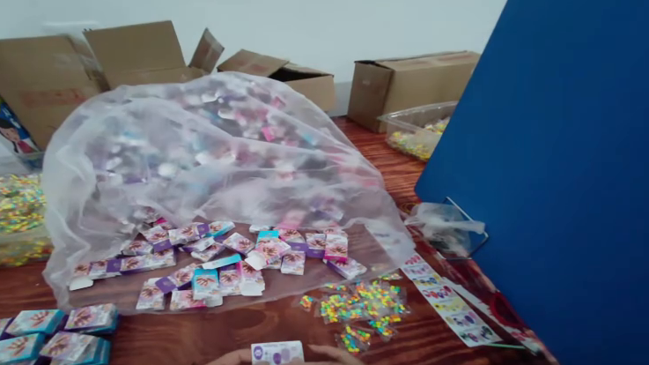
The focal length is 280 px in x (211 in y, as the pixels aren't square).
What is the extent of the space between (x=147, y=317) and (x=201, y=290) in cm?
10.6

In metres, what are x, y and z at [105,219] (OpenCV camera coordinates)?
(-0.460, 0.096, 0.502)

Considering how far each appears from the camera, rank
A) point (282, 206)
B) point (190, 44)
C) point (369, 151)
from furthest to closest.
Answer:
point (369, 151)
point (190, 44)
point (282, 206)

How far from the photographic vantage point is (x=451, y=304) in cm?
45.8

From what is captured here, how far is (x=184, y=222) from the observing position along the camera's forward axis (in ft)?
1.733

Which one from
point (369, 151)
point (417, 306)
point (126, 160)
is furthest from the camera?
point (369, 151)

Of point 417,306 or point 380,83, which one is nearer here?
point 417,306

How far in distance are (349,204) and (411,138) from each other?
0.494 m

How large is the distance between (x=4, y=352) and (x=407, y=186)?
883 mm

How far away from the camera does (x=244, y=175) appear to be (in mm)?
611

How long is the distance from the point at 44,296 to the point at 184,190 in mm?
390

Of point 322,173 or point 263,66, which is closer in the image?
point 322,173

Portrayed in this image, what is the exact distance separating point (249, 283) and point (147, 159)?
44.0cm

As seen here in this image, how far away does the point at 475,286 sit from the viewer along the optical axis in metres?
0.501

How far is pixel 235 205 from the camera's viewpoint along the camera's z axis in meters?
0.602

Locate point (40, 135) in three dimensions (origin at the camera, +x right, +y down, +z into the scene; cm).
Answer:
(-87.2, -20.4, 75.6)

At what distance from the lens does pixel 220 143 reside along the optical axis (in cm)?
66.5

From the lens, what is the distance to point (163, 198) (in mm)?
572

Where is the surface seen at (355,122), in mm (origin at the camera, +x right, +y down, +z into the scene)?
(108, -306, 1236)

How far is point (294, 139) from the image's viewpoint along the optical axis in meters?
0.777

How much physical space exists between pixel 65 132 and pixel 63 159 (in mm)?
138

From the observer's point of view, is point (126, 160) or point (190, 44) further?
point (190, 44)

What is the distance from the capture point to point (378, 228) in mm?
602
